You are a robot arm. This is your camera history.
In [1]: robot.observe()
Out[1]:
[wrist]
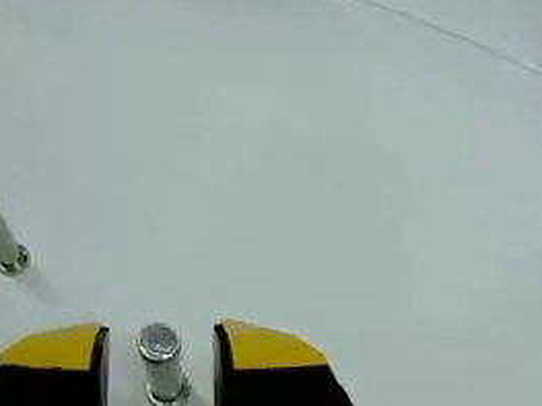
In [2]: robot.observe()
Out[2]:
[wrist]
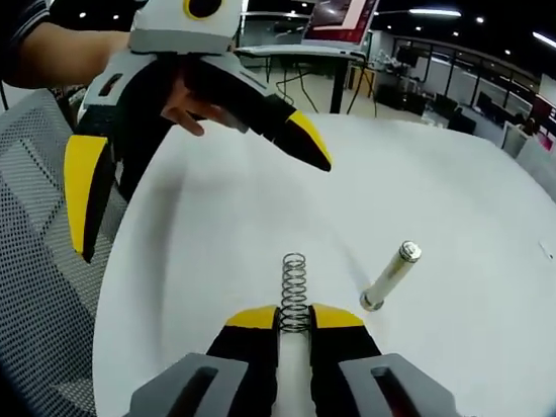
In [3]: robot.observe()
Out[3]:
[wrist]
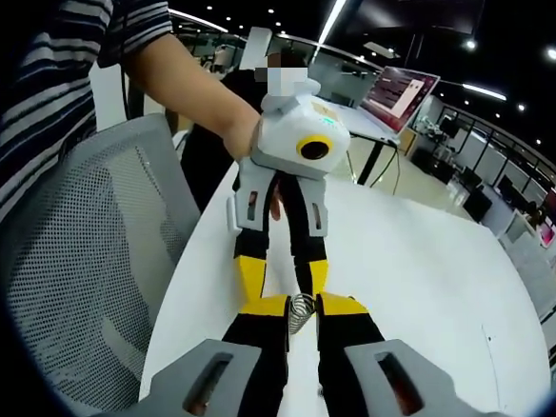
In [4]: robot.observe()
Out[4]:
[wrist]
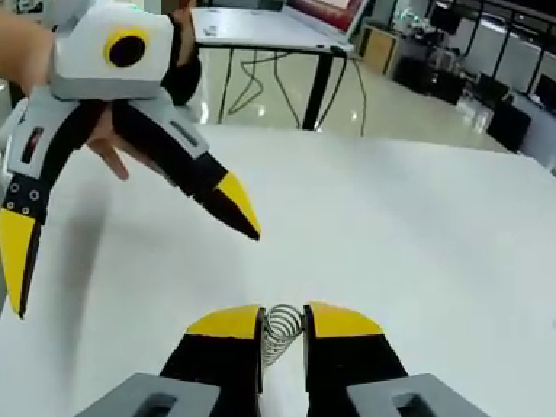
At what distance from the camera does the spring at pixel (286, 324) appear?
Approximately 12.3 centimeters.
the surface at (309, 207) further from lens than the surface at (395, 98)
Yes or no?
No.
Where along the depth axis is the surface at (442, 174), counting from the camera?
Approximately 49.3 centimeters.
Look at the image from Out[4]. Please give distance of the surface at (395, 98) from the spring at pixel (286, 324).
Approximately 413.3 centimeters.
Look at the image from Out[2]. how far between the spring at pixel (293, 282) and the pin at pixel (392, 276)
Approximately 6.5 centimeters.
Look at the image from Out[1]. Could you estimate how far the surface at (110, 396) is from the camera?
Approximately 14.8 centimeters.
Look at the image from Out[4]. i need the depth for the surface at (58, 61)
Approximately 12.3 centimeters.
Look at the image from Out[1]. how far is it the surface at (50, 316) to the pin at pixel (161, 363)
Approximately 8.2 centimeters.
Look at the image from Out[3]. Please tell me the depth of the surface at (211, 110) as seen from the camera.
Approximately 21.8 centimeters.
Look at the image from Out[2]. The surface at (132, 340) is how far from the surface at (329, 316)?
Approximately 12.3 centimeters.
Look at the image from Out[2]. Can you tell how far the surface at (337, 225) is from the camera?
Approximately 17.8 centimeters.
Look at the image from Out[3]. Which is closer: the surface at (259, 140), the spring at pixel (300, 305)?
The spring at pixel (300, 305).
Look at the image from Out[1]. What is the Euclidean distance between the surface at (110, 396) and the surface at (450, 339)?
Approximately 14.5 centimeters.
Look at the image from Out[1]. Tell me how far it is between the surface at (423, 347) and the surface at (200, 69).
Approximately 22.2 centimeters.
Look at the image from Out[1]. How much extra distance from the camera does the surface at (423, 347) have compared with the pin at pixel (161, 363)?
Approximately 6.8 centimeters.
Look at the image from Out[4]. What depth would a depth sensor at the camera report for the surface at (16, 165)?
Approximately 11.7 centimeters.
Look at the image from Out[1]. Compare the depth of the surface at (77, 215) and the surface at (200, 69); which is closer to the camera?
The surface at (77, 215).
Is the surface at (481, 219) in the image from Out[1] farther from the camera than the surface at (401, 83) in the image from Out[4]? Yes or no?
No.
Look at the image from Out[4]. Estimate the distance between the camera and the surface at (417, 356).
Approximately 22.3 centimeters.
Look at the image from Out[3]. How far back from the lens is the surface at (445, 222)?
Approximately 49.6 centimeters.
